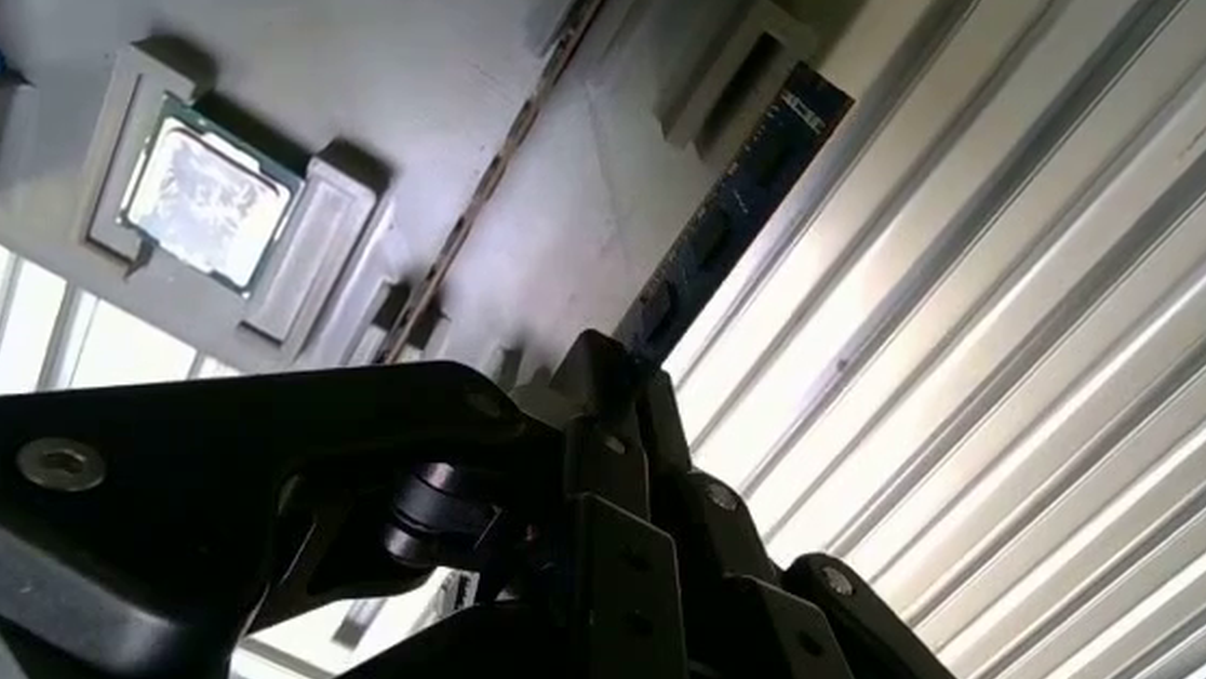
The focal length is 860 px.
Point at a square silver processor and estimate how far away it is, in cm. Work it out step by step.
Pixel: (206, 204)
Opposite edges: (143, 166), (273, 239)
Apparent size = √((273 − 143)² + (239 − 166)²) = 149 px
Physical size ≈ 3.4 cm
Depth = focal length × physical size / apparent size = 860 × 3.4 / 149 = 19.6 cm
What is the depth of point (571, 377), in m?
0.148
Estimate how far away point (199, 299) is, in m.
0.231
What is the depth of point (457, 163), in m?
0.211
